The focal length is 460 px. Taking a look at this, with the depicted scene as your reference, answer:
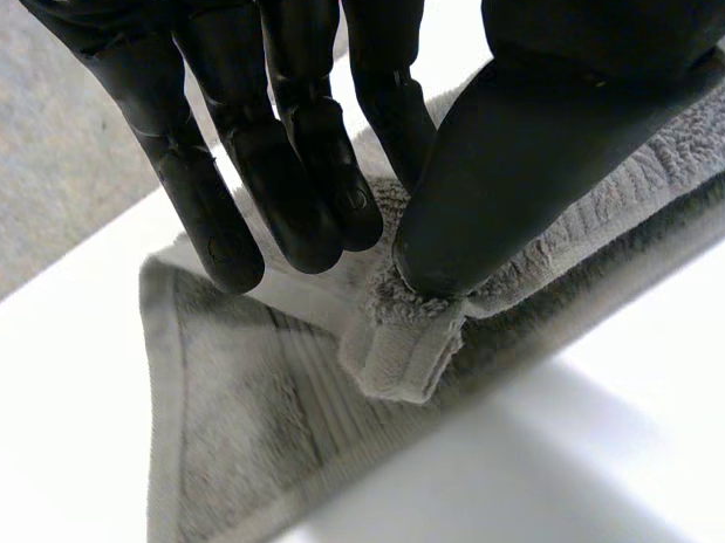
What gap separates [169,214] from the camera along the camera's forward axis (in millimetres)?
572

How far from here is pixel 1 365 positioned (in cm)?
44.8

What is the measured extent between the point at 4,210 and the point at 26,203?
0.03 metres

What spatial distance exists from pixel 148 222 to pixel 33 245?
0.532ft

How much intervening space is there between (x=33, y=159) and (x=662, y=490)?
2.296ft

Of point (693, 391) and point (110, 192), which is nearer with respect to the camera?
point (693, 391)

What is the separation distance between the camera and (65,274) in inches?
22.03

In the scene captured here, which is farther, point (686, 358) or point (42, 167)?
point (42, 167)

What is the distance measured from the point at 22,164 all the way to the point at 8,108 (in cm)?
6.5

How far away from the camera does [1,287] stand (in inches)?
23.13

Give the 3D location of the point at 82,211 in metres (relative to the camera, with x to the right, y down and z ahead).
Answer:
(-0.372, -0.080, 0.611)

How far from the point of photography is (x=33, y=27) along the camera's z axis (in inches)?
21.11

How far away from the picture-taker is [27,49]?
539 mm

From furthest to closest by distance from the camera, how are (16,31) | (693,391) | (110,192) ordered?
1. (110,192)
2. (16,31)
3. (693,391)

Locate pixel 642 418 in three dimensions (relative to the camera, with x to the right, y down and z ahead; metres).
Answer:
(0.153, 0.080, 0.246)

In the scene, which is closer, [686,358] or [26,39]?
[686,358]

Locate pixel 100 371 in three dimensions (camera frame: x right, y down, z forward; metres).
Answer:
(-0.228, 0.087, 0.397)

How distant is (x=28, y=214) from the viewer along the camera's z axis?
0.58 meters

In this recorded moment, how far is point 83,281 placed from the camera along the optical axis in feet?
1.72

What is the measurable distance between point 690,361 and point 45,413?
1.546 feet

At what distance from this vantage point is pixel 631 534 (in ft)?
0.70

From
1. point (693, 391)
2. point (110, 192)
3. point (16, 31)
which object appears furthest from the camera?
point (110, 192)

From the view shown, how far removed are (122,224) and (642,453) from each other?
0.61 meters
